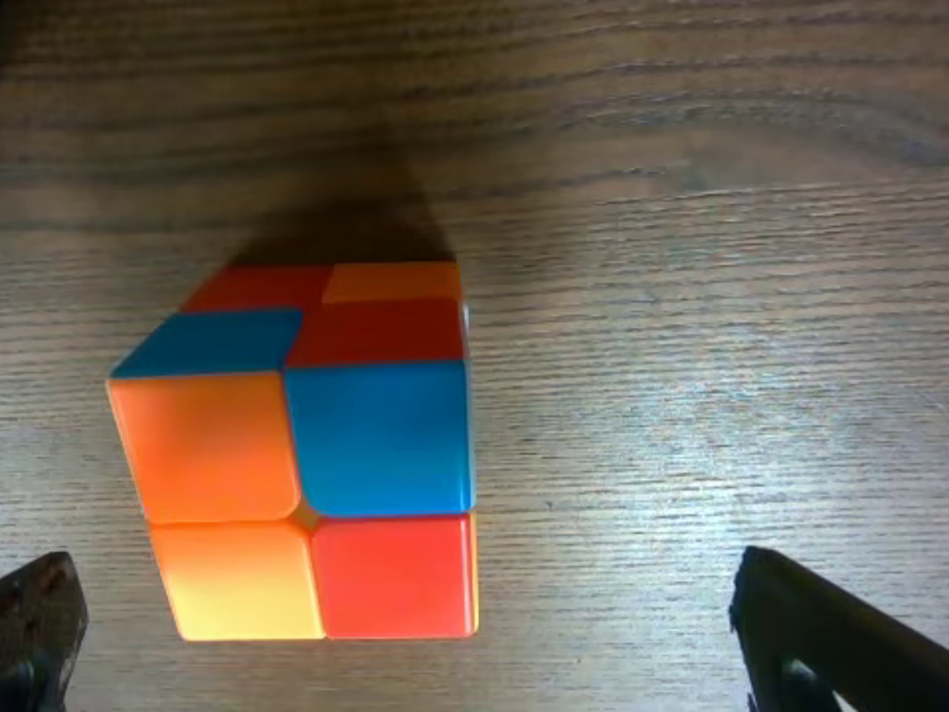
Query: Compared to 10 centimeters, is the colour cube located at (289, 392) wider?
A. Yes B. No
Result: B. No
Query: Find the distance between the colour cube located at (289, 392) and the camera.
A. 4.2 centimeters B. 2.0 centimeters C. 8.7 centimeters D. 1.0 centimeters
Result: C. 8.7 centimeters
